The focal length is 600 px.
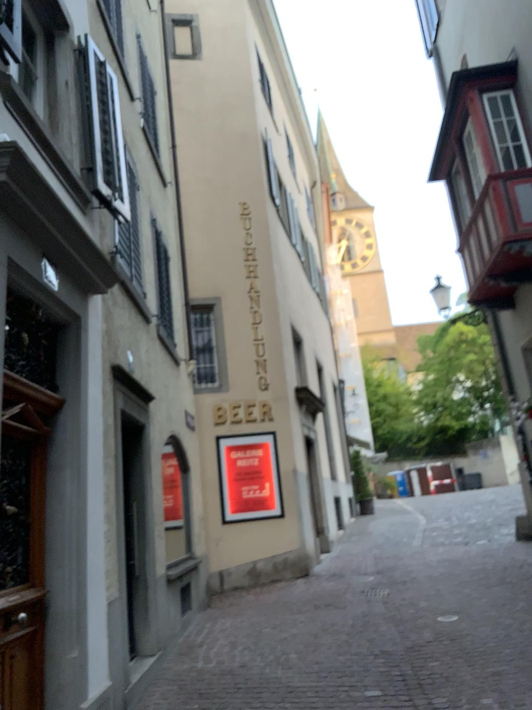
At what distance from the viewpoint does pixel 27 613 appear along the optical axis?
2949 mm

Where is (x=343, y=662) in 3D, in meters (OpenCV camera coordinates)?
(0.61, 2.46, 4.75)

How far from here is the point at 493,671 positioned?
14.1ft

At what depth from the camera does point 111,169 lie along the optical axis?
443cm

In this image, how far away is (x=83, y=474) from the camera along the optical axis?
3.56 meters

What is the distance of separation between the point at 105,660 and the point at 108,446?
132cm

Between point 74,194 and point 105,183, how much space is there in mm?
574

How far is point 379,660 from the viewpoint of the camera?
4.73m

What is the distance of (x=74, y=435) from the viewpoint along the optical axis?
3.56 m

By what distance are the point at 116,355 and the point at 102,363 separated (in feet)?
2.10

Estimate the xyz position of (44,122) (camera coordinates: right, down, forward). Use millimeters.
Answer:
(-1505, -1559, 4031)

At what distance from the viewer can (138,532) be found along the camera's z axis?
483cm

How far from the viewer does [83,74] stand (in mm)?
4406

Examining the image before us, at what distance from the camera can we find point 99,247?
13.3 feet

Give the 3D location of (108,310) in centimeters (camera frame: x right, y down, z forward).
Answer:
(-117, -31, 438)
